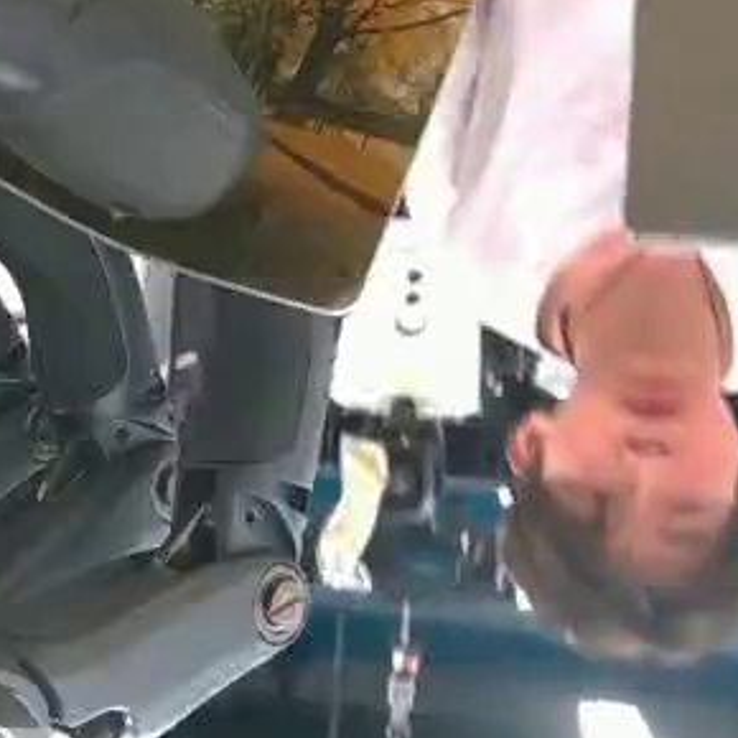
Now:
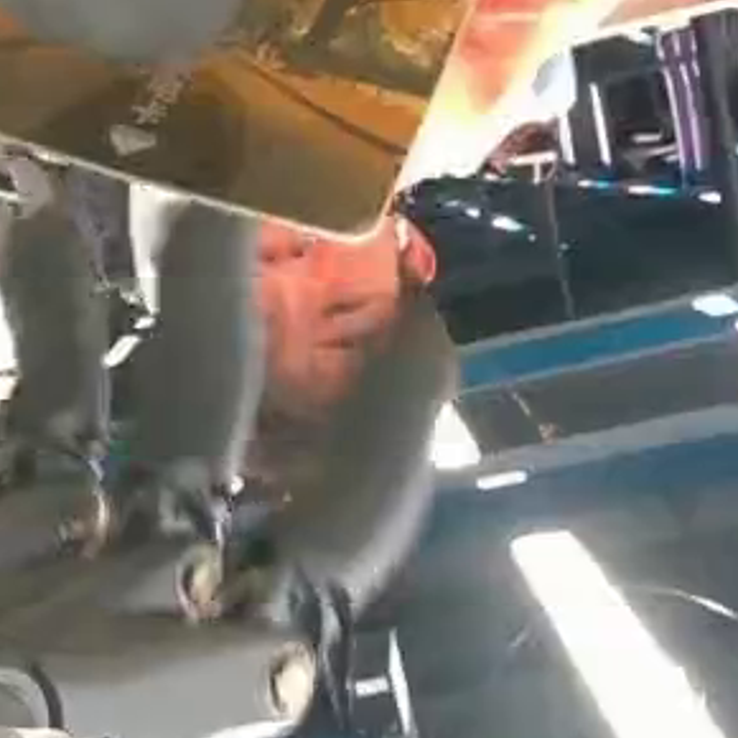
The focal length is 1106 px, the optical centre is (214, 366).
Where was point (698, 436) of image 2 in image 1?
out of view
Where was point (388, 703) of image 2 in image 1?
out of view
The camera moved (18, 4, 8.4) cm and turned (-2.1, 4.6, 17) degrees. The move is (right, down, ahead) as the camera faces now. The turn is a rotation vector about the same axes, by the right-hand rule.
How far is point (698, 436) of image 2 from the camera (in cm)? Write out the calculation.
In image 1: out of view, so can't triangulate
Estimated depth ~ 405.7 cm
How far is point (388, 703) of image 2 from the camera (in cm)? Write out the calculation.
In image 1: out of view, so can't triangulate
Estimated depth ~ 212.9 cm
